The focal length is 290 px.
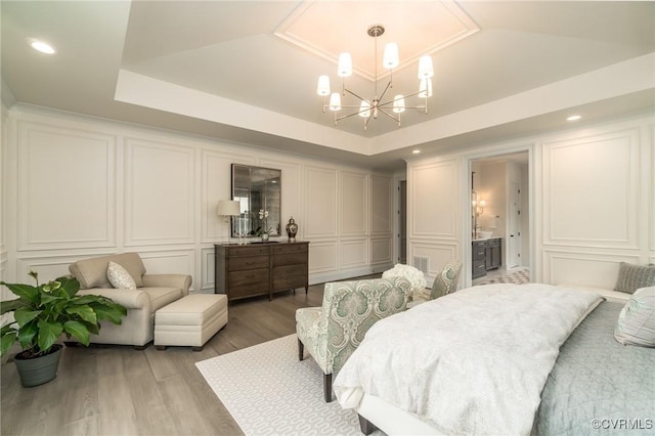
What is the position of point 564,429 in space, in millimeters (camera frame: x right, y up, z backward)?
(826, -737, -1002)

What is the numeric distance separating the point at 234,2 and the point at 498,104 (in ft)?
11.2

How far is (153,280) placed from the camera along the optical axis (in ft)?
11.6

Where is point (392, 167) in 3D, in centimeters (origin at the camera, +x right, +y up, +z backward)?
(155, 120, -684)

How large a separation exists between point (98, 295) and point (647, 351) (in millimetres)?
3793

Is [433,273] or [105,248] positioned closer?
[105,248]

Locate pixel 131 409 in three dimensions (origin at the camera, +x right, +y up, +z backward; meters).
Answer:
(-1.32, -1.29, -1.93)

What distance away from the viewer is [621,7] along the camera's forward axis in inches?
84.5

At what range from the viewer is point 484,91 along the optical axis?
357 centimetres

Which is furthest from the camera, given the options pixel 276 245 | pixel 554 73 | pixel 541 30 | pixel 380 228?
pixel 380 228

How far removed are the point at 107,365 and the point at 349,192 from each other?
4931mm

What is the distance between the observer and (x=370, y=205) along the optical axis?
22.5 ft

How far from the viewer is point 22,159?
3.18m

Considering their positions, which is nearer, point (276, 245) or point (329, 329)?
point (329, 329)

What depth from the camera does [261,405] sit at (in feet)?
6.55

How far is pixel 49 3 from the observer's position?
5.52 feet

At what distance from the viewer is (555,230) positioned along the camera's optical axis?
4.01 meters

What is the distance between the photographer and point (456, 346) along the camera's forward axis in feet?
4.25

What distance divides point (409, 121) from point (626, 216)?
2.98m

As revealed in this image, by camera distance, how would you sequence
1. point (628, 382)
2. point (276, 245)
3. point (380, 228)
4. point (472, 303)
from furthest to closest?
1. point (380, 228)
2. point (276, 245)
3. point (472, 303)
4. point (628, 382)

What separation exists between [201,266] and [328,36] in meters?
3.59

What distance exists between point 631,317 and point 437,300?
0.97 metres
